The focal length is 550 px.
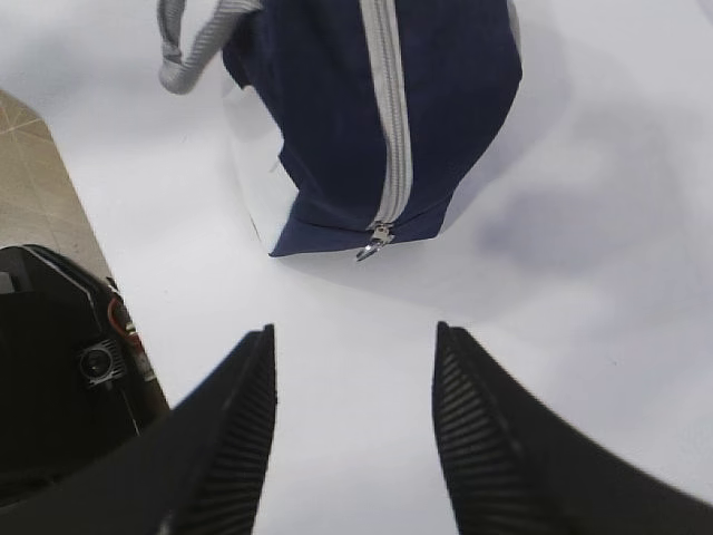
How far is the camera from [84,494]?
0.063m

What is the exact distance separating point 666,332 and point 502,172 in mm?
186

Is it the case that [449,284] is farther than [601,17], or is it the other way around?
[601,17]

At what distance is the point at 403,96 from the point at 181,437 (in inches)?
7.82

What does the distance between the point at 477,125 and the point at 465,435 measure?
0.196 m

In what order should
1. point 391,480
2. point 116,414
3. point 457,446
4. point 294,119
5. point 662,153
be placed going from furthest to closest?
point 116,414 > point 662,153 > point 391,480 > point 294,119 > point 457,446

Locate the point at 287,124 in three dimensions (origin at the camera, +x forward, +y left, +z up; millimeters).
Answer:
(246, 32, 55)

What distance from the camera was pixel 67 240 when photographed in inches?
43.33

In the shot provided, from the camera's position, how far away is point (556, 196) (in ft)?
1.532

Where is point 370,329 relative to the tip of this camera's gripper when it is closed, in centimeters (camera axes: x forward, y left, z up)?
(29.1, -1.0, -3.7)

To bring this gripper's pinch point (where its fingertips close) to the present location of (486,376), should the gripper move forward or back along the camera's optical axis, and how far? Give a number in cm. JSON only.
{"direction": "back", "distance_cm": 2.7}

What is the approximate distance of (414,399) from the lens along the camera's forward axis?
403 mm

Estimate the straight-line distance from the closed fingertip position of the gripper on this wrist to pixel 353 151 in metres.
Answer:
0.153

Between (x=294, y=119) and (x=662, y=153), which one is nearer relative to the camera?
(x=294, y=119)

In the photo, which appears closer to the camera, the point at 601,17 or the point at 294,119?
the point at 294,119

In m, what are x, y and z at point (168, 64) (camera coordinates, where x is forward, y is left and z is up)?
(0.315, 0.109, 0.105)

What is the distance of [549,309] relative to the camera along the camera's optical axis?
17.27 inches

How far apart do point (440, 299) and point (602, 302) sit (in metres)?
0.135

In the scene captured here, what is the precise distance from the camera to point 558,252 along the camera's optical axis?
45.3 centimetres

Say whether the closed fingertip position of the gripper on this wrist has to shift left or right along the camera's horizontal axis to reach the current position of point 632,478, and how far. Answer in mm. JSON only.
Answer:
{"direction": "right", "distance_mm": 34}

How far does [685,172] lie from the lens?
19.41 inches

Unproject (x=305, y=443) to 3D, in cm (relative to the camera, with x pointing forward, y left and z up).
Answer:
(38.4, 3.7, -13.7)

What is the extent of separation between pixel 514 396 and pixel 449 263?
0.351 meters

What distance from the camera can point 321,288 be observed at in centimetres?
41.5

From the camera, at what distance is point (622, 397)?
428 mm

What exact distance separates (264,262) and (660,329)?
12.71 inches

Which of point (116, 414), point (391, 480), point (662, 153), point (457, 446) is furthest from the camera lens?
point (116, 414)
